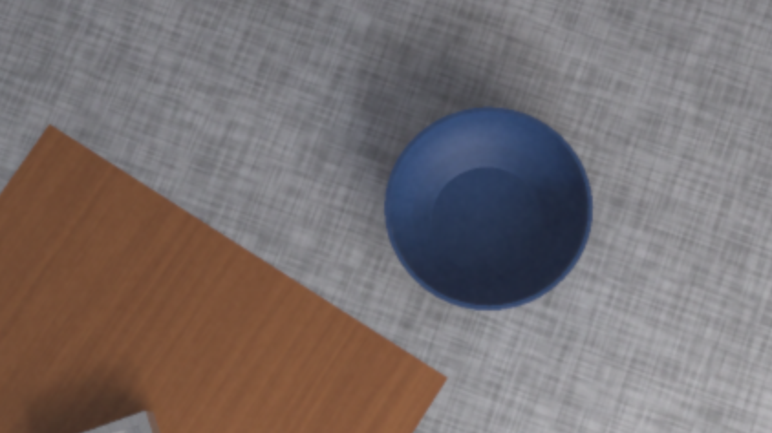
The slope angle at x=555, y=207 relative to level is 37°.
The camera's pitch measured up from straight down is 14°.
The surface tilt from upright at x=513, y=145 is 46°.
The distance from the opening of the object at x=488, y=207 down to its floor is 0.028 metres.
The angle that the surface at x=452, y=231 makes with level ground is 0°.
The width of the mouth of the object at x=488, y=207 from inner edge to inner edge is 0.095 metres.
